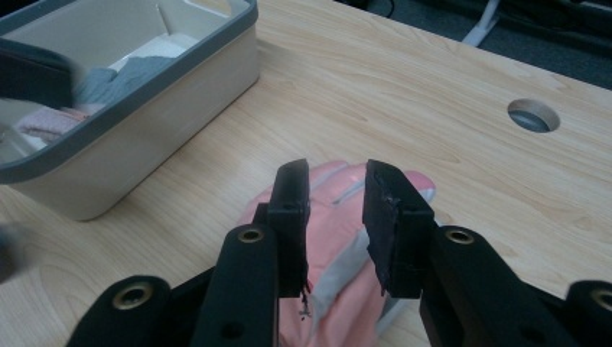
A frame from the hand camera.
The distance between the camera and the spot at <235, 216> comes out to twenty-seven centimetres.
Comparing how far the glove at <332, 177> and the spot at <165, 96> are from the camera, the farther is the spot at <165, 96>.
By my estimate, the bin at <166, 87> is twenty-five centimetres from the camera.
